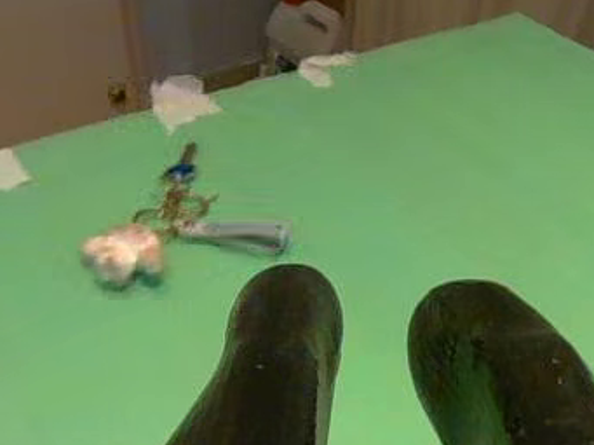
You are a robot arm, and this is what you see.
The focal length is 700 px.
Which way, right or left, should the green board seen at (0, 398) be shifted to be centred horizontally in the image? right
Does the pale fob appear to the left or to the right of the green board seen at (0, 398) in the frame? right
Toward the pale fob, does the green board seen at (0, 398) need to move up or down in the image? up
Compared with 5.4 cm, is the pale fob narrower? yes
